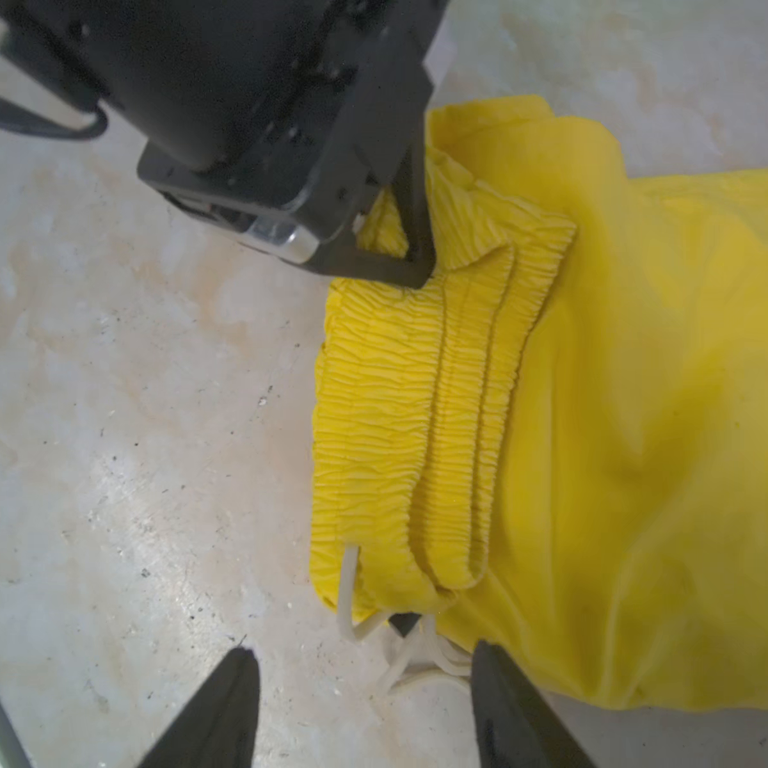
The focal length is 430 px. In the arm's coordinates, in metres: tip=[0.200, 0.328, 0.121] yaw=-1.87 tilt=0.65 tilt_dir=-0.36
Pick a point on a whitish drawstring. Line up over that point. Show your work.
Whitish drawstring: at (402, 658)
Where the gripper would land: (362, 581)
Gap right in the picture ≈ 0.019 m
Gap up in the picture ≈ -0.039 m
Picture right, in the arm's axes = (cos(yaw), sin(yaw)) = (cos(-1.87), sin(-1.87)) = (-0.295, -0.956)
Picture up, in the arm's axes = (-sin(yaw), cos(yaw)) = (0.956, -0.295)
Move = gap right * picture right + gap up * picture up = 0.019 * (-0.295, -0.956) + (-0.039) * (0.956, -0.295) = (-0.043, -0.007) m
Target = tip + move = (0.200, 0.328) + (-0.043, -0.007) = (0.157, 0.321) m
Distance to move = sqrt((-0.043)^2 + (-0.007)^2) = 0.044 m
Already lined up (within 0.02 m)? 0.044 >= 0.02, so no
